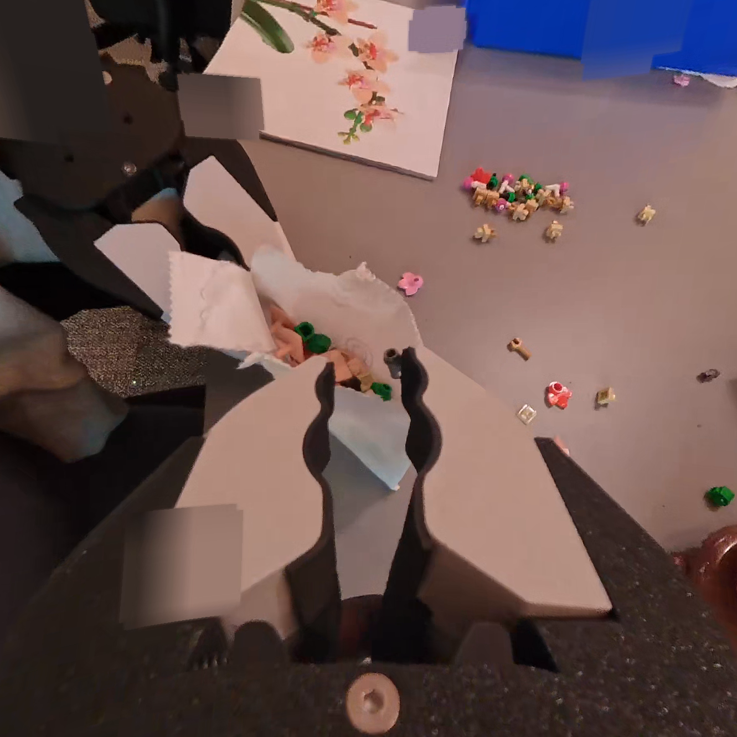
1. the depth at the flower booklet seen at (350, 82) (centimeters)? A rough figure will do.
35
2. Compute the depth of the spot at pixel (219, 380) in camera coordinates. Give it in centimeters. A rough figure will do.
23
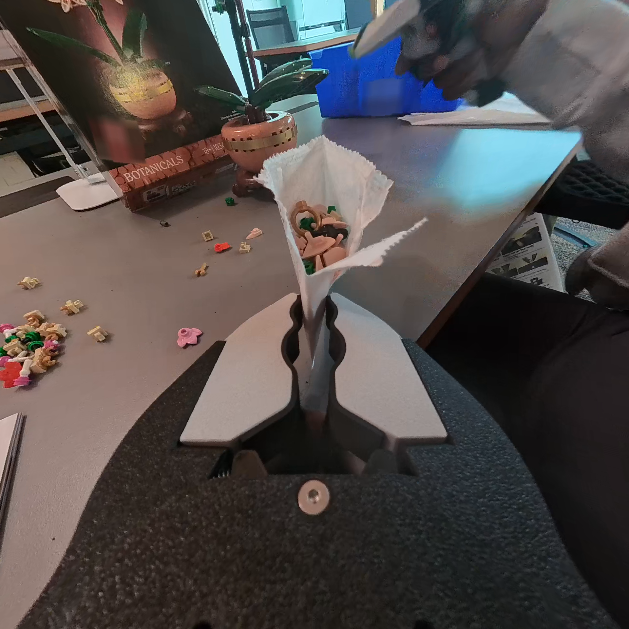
3. the depth at the spot at pixel (53, 183) (centimeters)? A rough figure will do.
48
4. Compute the depth of the spot at pixel (573, 132) in camera coordinates. Give it in centimeters. A rough figure will do.
35
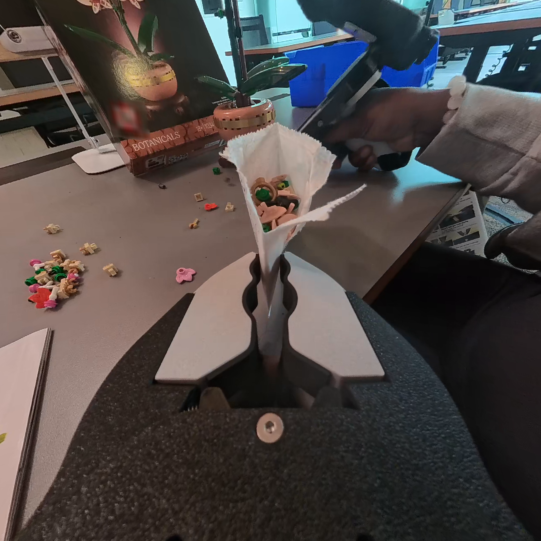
5. the depth at the pink flower seen at (185, 274) (centimeters)? A rough figure will do.
18
6. Compute the depth of the white paper bag seen at (278, 157) in camera coordinates. Give it in centimeters. A rough figure will do.
16
